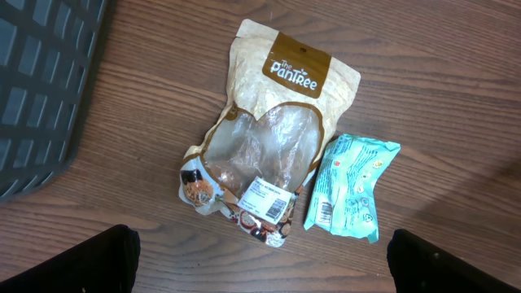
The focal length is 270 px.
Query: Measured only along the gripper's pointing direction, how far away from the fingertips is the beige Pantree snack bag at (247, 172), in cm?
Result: 16.5
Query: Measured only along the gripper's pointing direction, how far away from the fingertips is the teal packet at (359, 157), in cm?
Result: 18.1
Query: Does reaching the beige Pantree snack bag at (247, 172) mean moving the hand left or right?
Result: left
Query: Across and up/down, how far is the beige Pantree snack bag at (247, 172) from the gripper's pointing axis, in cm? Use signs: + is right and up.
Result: -1.4, -7.2
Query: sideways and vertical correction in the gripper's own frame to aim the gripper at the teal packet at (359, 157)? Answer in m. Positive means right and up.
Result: 0.106, -0.063
